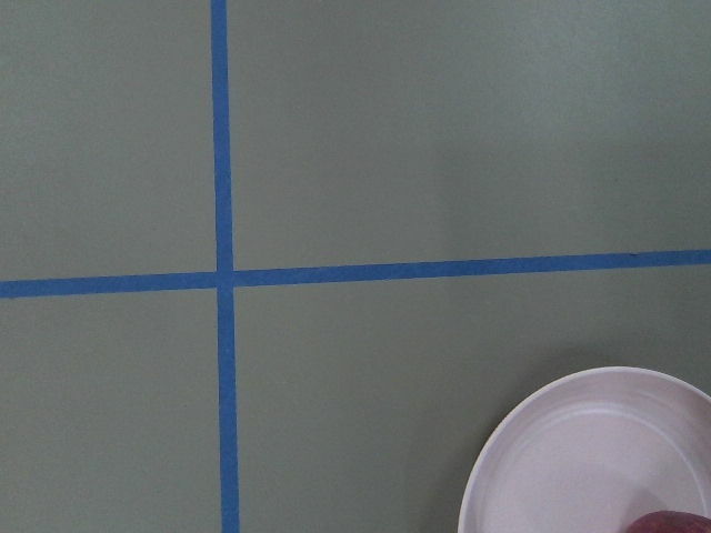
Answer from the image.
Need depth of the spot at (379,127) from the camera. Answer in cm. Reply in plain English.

The distance from the camera to the spot at (379,127) is 34.4 centimeters.

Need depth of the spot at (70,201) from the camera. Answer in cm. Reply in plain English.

The estimated depth of the spot at (70,201) from the camera is 32.0 centimeters.

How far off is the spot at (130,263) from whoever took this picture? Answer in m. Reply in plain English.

The spot at (130,263) is at a depth of 0.318 meters.

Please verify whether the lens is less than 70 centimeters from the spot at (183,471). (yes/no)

Yes.

